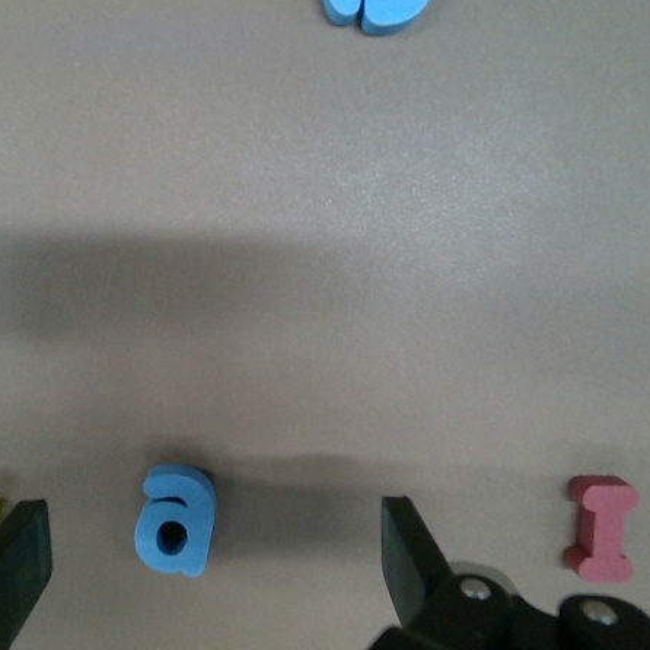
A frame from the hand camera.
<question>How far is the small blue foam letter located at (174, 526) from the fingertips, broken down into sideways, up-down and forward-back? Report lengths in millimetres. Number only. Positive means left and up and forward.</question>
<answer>15, -16, 18</answer>
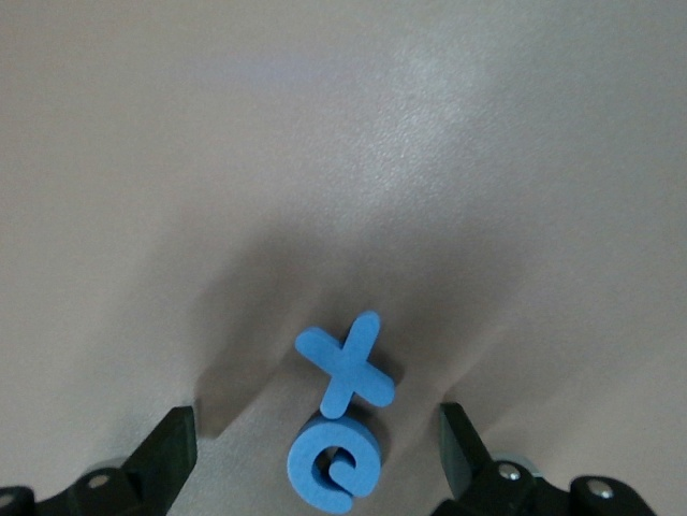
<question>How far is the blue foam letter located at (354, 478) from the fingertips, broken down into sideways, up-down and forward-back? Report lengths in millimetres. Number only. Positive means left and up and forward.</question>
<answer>-14, -13, -24</answer>
